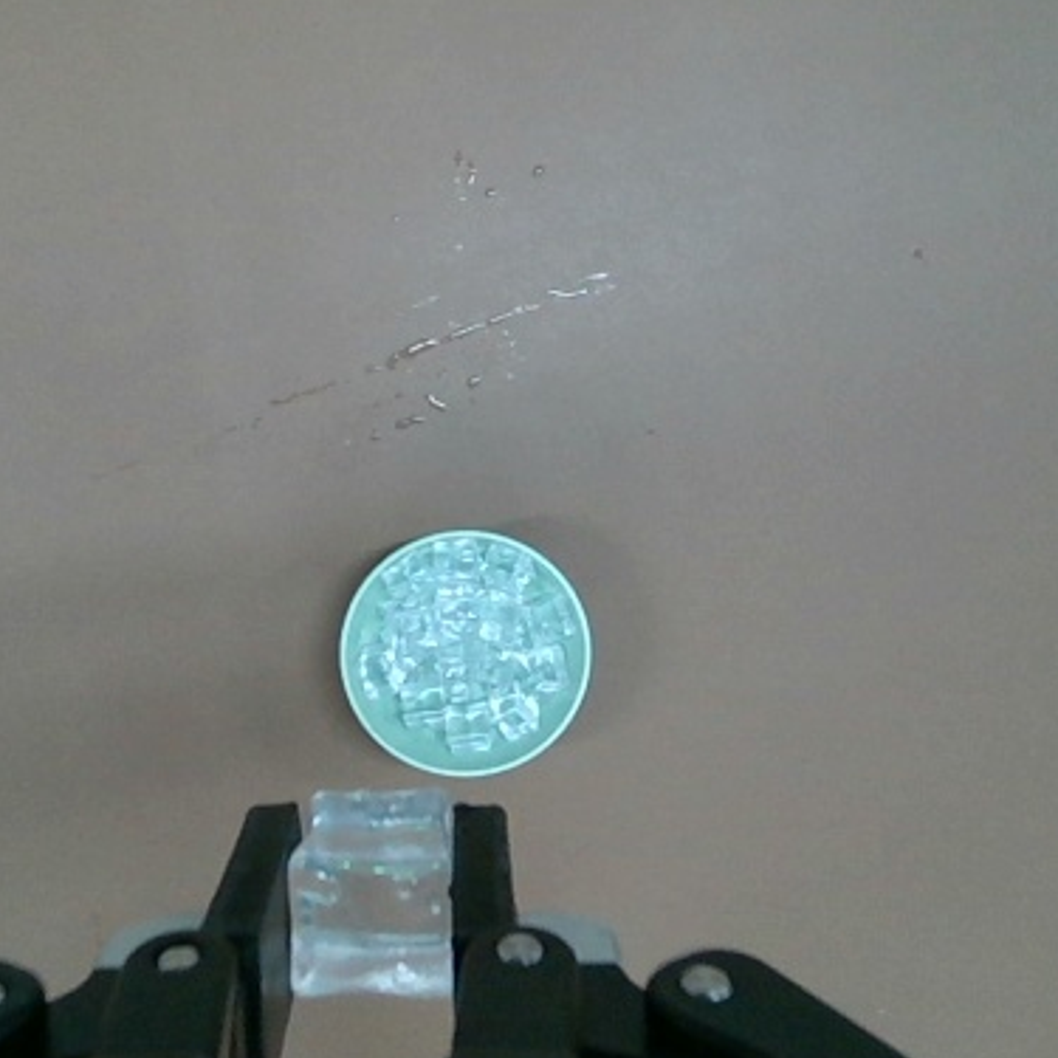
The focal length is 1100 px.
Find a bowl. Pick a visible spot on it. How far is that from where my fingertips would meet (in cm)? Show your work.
Where the fingertips would meet: pixel (374, 864), depth ≈ 16.4 cm
Bowl: pixel (373, 591), depth ≈ 59.1 cm
Ahead = object depth - fingertip depth = 59.1 - 16.4 = 42.7 cm
Right of the fingertips ≈ -2.8 cm
Down from the fingertips ≈ 0.7 cm
Total distance = √(ahead² + right² + down²) = √(42.7² + (-2.8)² + 0.7²) = 42.8 cm
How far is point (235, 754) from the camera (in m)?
0.644
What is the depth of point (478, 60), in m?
0.610
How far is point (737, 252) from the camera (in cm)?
62.0
